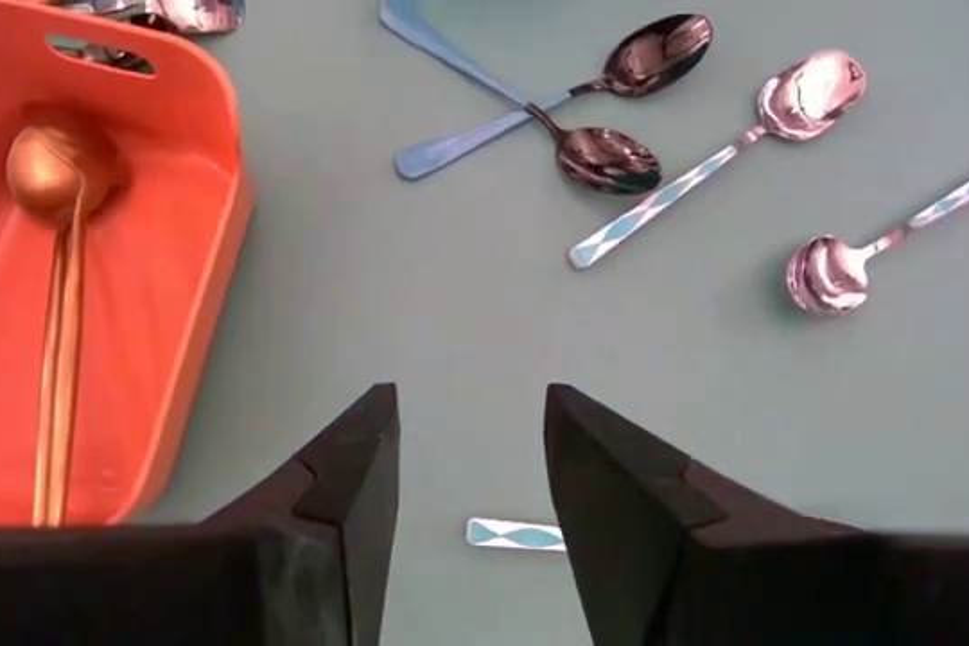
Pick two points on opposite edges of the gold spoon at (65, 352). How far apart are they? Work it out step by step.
Physical size ≈ 17.7 cm
Endpoints: (65, 112), (65, 510)
Apparent size = 510 − 112 = 398 px
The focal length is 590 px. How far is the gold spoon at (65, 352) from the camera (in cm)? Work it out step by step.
Distance from the camera = focal length × physical size ÷ apparent size = 590 × 17.7 ÷ 398 = 26.2 cm
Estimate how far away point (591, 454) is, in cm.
8.5
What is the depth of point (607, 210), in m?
0.289
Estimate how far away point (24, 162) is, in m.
0.260
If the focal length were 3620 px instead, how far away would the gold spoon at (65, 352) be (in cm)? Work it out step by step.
Distance from the camera = focal length × physical size ÷ apparent size = 3620 × 17.7 ÷ 398 = 161.0 cm
